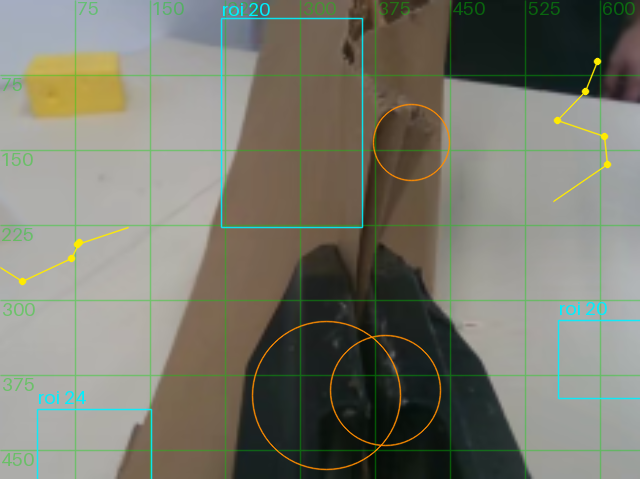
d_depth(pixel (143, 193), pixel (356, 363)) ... 35.4 centimeters
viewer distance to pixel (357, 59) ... 8.6 centimeters
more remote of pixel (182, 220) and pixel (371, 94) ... Pixel (182, 220)
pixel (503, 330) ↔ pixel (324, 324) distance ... 25.7 centimeters
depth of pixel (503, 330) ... 29.5 centimeters
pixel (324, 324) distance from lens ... 6.7 centimeters
